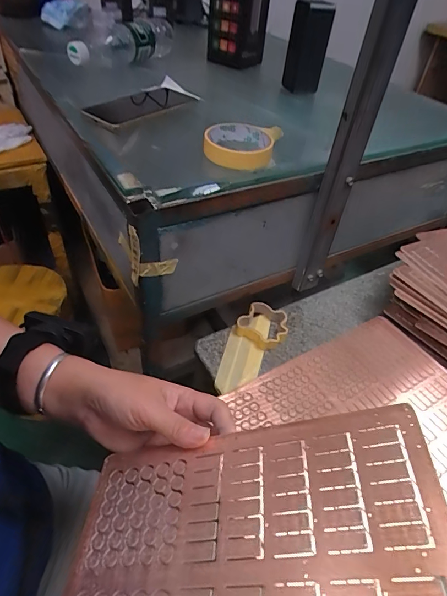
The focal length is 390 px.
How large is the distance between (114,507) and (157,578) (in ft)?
0.216

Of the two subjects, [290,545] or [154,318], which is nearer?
[290,545]

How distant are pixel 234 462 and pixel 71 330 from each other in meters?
0.207

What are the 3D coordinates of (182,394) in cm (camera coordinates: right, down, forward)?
(-3.5, 8.2, 33.2)

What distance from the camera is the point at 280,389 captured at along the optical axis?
1.577 feet

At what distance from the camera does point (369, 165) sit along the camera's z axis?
1.771 ft

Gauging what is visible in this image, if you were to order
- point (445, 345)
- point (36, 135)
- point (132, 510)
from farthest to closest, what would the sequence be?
point (36, 135) → point (445, 345) → point (132, 510)

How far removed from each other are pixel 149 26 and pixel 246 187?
0.471 m

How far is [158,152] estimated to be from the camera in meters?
0.824

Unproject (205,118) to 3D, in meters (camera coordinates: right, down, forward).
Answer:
(-0.032, -0.316, 0.681)

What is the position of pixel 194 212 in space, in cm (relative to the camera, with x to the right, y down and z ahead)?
(-3.3, -9.5, 42.7)

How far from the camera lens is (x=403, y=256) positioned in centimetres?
59.9

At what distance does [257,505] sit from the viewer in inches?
9.65

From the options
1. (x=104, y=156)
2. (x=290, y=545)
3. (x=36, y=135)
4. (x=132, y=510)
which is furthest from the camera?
(x=36, y=135)

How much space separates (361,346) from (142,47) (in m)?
0.640

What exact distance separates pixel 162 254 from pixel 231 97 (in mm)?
441

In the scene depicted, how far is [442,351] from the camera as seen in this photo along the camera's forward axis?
56.9cm

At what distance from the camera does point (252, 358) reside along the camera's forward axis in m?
0.564

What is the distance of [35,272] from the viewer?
2.886ft

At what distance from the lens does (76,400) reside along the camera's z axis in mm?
323

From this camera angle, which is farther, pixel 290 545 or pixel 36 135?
pixel 36 135

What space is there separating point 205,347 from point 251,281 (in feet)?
0.386

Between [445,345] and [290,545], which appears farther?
[445,345]
